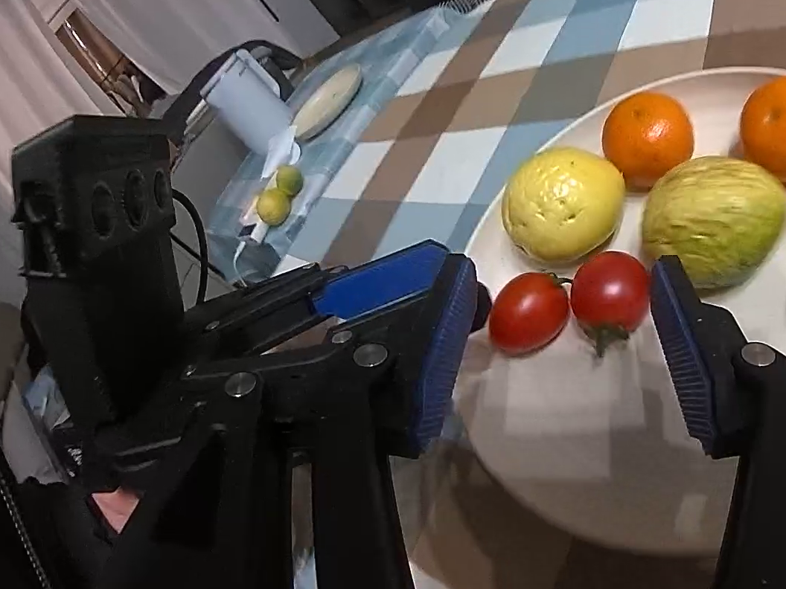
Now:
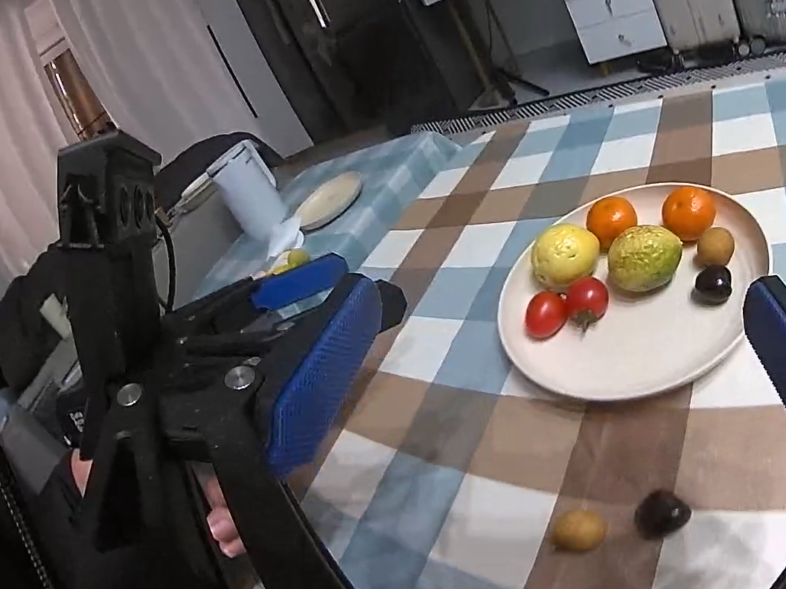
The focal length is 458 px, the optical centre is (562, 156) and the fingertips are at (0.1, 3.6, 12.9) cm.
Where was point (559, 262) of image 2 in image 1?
[545, 228]
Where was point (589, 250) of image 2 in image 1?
[604, 198]
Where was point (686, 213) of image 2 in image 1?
out of view
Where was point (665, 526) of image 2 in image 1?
out of view
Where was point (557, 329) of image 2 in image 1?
[549, 340]
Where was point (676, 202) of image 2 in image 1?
[770, 110]
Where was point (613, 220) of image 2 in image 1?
[651, 140]
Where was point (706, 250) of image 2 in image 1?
out of view
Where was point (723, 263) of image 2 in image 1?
out of view
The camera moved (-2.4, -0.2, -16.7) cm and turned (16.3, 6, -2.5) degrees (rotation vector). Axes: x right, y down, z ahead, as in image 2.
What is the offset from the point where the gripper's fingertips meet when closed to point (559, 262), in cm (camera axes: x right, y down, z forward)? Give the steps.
In image 1: (545, 228)
Lens distortion: small
Without the rotation = (545, 228) rotated by (-16.3, -6, 2.5) degrees = (486, 371)
Parallax in y = 371 − 262 = 109 px
Pixels from centre = 371 − 156 = 215 px
Depth = (focal length × move down − pixels from centre × move ahead) / parallax = (458 × (-0.2) − 215 × (-16.7)) / 109 = (-91.6 − (-3590.5)) / 109 = 3498.9 / 109 = 32.1 cm
Right of the camera = (x − centre x) × depth / focal length = (559 − 562) × 32.1 / 458 = -0.2 cm
Down from the camera = (y − centre y) × depth / focal length = (262 − 156) × 32.1 / 458 = 7.4 cm
Offset = (right, down, depth) − fingertips = (-0.2, 7.4, 32.1) − (0.1, 3.6, 12.9) = (-0.3, 3.8, 19.2) cm
Would the fingertips close on that exact spot? no
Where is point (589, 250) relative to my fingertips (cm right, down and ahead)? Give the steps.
In image 1: (604, 198)
Lens distortion: small
Without the rotation = (604, 198) rotated by (-16.3, -6, 2.5) degrees = (552, 337)
Parallax in y = 337 − 250 = 87 px
Pixels from centre = 337 − 156 = 181 px
Depth = (focal length × move down − pixels from centre × move ahead) / parallax = (458 × (-0.2) − 181 × (-16.7)) / 87 = (-91.6 − (-3022.7)) / 87 = 2931.1 / 87 = 33.7 cm
Right of the camera = (x − centre x) × depth / focal length = (589 − 562) × 33.7 / 458 = 2.0 cm
Down from the camera = (y − centre y) × depth / focal length = (250 − 156) × 33.7 / 458 = 6.9 cm
Offset = (right, down, depth) − fingertips = (2.0, 6.9, 33.7) − (0.1, 3.6, 12.9) = (1.9, 3.3, 20.8) cm
Would the fingertips close on that exact spot? no
